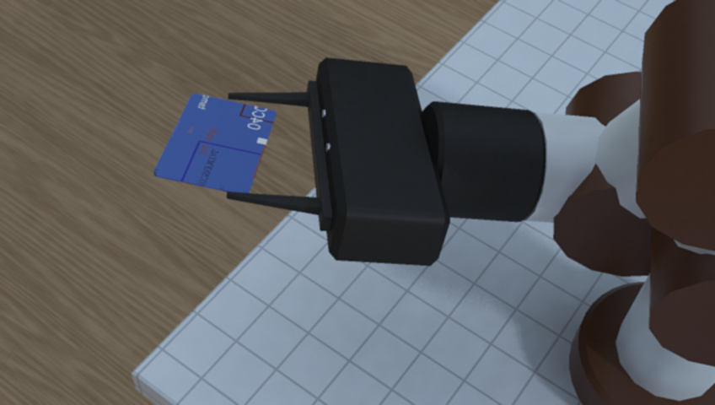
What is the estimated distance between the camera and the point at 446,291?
68.0cm

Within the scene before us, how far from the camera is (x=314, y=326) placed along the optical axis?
0.656 metres

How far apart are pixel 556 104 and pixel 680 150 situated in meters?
0.402

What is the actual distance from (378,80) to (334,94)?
0.118 ft

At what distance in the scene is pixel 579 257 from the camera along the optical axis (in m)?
0.592

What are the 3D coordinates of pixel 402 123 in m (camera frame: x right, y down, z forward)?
(0.027, -0.047, 0.558)

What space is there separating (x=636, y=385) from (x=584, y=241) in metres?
0.105

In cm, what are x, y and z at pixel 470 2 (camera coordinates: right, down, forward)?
(25.6, -45.0, 209.7)

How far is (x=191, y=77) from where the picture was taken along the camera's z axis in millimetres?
1911

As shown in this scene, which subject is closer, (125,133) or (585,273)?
(585,273)

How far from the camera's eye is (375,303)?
2.199ft

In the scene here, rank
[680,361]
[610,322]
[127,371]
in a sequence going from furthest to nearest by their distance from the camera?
[127,371], [610,322], [680,361]

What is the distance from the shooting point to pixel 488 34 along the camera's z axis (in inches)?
33.47

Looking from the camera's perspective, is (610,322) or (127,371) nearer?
(610,322)

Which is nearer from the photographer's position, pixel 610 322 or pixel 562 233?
pixel 562 233

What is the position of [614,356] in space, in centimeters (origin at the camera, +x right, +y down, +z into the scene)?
(17.0, 10.2, 61.4)

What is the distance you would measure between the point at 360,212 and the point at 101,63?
1555 mm

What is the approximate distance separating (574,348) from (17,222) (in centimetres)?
128.7

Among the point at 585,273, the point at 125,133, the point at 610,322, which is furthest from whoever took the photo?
the point at 125,133

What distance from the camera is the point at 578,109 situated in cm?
59.7

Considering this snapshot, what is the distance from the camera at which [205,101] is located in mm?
572

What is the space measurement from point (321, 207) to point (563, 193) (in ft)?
0.490

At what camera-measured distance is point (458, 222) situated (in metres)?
0.718
